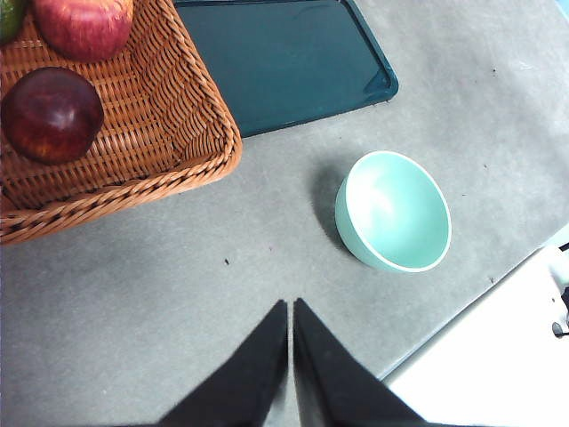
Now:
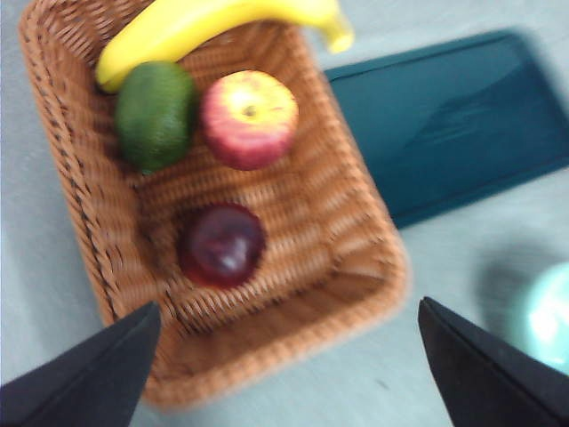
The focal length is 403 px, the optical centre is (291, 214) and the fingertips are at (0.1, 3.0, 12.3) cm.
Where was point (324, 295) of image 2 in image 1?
[166, 172]
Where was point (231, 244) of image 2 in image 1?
[60, 98]
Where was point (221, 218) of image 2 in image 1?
[52, 75]
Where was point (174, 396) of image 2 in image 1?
out of view
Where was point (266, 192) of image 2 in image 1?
[106, 88]
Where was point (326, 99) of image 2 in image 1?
out of view
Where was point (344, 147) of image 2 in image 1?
[178, 36]
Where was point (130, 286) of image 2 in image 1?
out of view
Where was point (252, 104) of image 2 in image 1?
out of view
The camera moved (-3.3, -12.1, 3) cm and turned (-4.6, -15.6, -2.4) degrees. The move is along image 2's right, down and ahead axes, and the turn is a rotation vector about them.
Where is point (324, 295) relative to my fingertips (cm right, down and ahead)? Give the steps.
Same point in image 1: (166, 172)
Lens distortion: small
Corrected for the turn = (166, 172) rotated by (4.6, 15.6, 2.4) degrees = (281, 139)
Parallax in y = 139 - 295 = -156 px
Pixels from centre = 139 - 214 = -75 px
Depth = (focal length * move down - pixels from centre * move ahead) / parallax = (403 * (-12.1) - (-75) * 3) / (-156) = (-4876.3 - (-225)) / (-156) = -4651.3 / (-156) = 29.8 cm
Right of the camera = (x - centre x) * depth / focal length = (324 - 291) * 29.8 / 403 = 2.4 cm
Down from the camera = (y - centre y) * depth / focal length = (295 - 214) * 29.8 / 403 = 6.0 cm
From the fingertips = (right, down, depth) - fingertips = (2.4, 6.0, 29.8) - (0.1, 3.0, 12.3) = (2.3, 3.0, 17.5) cm
Is that point where the fingertips would close? no
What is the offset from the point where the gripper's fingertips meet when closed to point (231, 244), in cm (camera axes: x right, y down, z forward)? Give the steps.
Same point in image 1: (60, 98)
Lens distortion: small
Corrected for the turn = (60, 98) rotated by (4.6, 15.6, 2.4) degrees = (190, 70)
Parallax in y = 70 - 244 = -174 px
Pixels from centre = 70 - 214 = -144 px
Depth = (focal length * move down - pixels from centre * move ahead) / parallax = (403 * (-12.1) - (-144) * 3) / (-174) = (-4876.3 - (-432)) / (-174) = -4444.3 / (-174) = 25.5 cm
Right of the camera = (x - centre x) * depth / focal length = (231 - 291) * 25.5 / 403 = -3.8 cm
Down from the camera = (y - centre y) * depth / focal length = (244 - 214) * 25.5 / 403 = 1.9 cm
From the fingertips = (right, down, depth) - fingertips = (-3.8, 1.9, 25.5) - (0.1, 3.0, 12.3) = (-3.9, -1.1, 13.2) cm
Is that point where the fingertips would close? no
